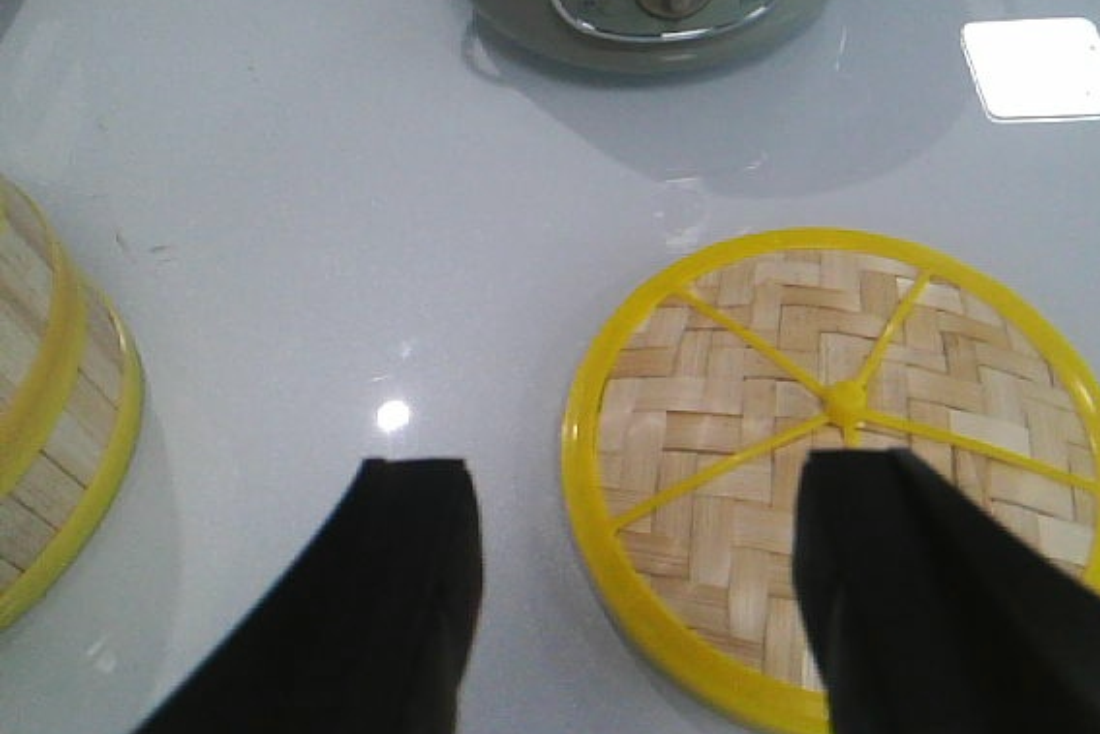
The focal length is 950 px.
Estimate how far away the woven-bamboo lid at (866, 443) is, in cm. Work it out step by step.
Physical size ≈ 22.0 cm
Edge pixels: (595, 581), (1067, 343)
Size in the image = √((1067 - 595)² + (581 - 343)²) = 529 px
Distance from the camera = focal length × physical size / size in the image = 950 × 22.0 / 529 = 39.5 cm
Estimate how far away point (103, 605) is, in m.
0.37
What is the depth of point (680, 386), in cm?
38.6
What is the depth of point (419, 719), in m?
0.08
